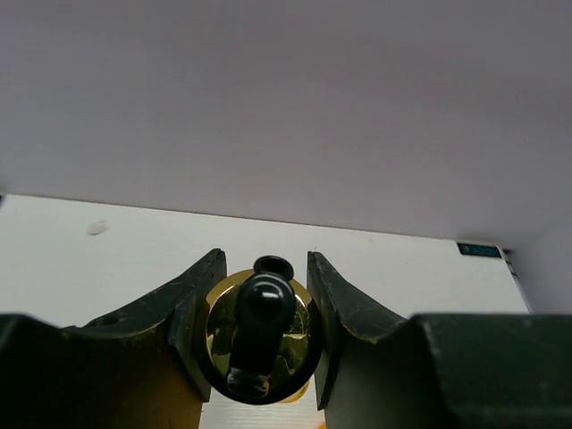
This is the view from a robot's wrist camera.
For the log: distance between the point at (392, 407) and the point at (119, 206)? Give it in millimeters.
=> Around 640 mm, point to point.
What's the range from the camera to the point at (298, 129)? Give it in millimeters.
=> 504 mm, roughly.
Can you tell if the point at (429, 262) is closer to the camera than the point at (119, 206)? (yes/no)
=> No
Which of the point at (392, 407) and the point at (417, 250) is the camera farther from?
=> The point at (417, 250), by depth.
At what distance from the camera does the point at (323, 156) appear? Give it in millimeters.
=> Approximately 550 mm.
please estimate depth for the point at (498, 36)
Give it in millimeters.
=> 406 mm, roughly.
